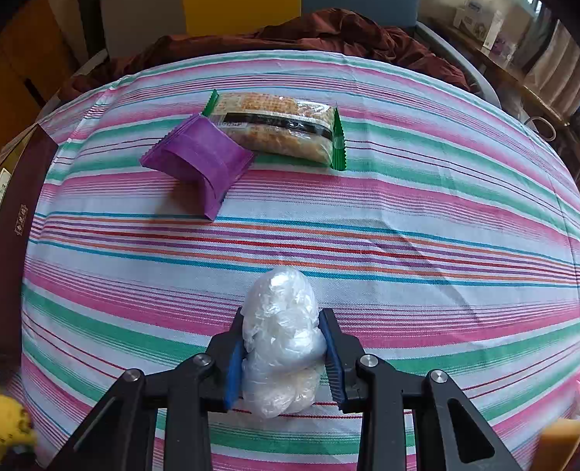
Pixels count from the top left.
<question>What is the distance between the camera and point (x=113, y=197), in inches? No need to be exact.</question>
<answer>6in</answer>
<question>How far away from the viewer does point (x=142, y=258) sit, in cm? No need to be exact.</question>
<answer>13cm</answer>
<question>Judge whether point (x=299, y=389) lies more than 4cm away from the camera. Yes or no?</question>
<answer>yes</answer>
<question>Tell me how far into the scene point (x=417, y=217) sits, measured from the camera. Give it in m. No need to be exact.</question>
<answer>0.15m</answer>
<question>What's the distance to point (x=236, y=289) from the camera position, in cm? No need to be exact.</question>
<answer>12cm</answer>
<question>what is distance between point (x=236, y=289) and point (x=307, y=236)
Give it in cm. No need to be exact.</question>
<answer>5cm</answer>
